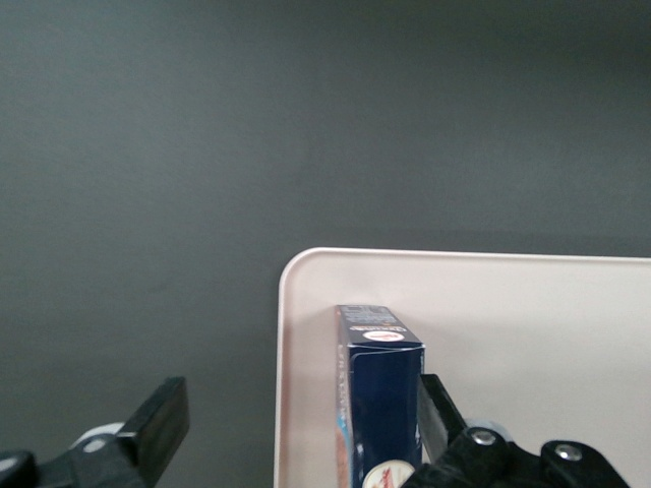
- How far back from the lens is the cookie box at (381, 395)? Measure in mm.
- 184 millimeters
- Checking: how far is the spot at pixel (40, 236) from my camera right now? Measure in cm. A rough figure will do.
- 30 centimeters
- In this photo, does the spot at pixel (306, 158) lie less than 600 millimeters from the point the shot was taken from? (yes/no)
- yes
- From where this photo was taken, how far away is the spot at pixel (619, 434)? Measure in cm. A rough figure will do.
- 33 centimeters
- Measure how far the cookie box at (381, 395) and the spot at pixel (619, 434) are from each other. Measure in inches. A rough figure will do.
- 11 inches
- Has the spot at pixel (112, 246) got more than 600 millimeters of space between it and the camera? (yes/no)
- no
